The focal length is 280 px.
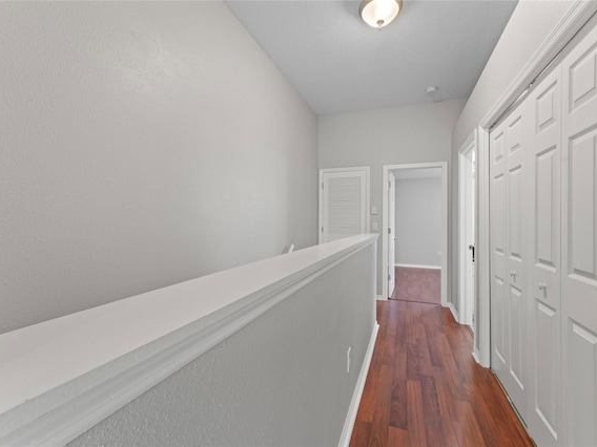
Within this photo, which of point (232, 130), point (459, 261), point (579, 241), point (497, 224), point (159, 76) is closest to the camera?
point (579, 241)

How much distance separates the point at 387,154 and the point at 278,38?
2.18m

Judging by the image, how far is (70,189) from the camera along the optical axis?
1.25m

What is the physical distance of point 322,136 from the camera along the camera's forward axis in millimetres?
4439

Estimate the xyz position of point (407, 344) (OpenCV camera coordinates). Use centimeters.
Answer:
(105, 116, 266)

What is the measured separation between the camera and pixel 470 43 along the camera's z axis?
255 centimetres

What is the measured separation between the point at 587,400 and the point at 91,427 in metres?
1.60

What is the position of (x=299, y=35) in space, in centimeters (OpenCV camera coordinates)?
(1, -171, 255)

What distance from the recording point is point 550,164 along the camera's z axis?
132cm

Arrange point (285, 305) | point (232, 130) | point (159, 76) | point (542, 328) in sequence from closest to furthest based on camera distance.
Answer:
point (285, 305)
point (542, 328)
point (159, 76)
point (232, 130)

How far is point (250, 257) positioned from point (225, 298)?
2130mm

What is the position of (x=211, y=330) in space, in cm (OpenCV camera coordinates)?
(-14, 17, 45)

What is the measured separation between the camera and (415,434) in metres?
1.57

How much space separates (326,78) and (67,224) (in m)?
2.96

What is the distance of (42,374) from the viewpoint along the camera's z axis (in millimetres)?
265

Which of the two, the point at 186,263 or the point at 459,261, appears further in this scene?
the point at 459,261

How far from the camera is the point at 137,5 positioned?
1504 mm

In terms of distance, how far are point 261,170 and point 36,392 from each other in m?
2.66

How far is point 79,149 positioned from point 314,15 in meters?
2.03

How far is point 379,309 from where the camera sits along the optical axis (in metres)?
3.74

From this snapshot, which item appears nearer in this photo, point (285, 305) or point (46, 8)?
point (285, 305)

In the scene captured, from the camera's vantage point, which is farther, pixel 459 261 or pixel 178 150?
pixel 459 261

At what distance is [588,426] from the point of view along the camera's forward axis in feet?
3.41
